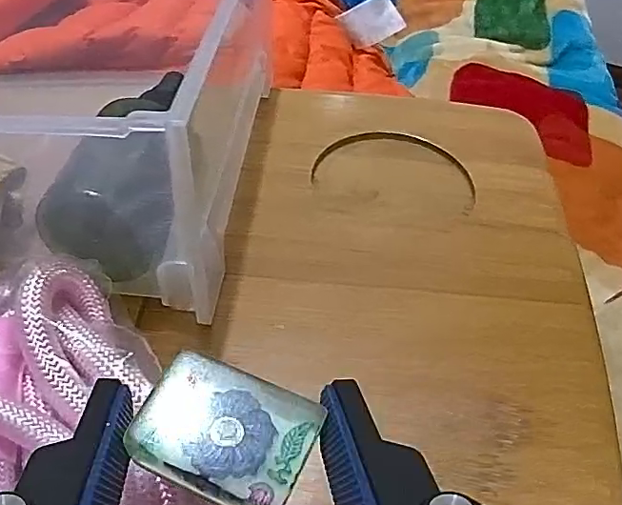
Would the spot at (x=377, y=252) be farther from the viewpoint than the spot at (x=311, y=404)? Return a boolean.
true
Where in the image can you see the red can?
no red can in this image
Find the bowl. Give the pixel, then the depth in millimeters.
no bowl in this image
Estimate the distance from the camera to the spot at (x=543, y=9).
about 638 millimetres
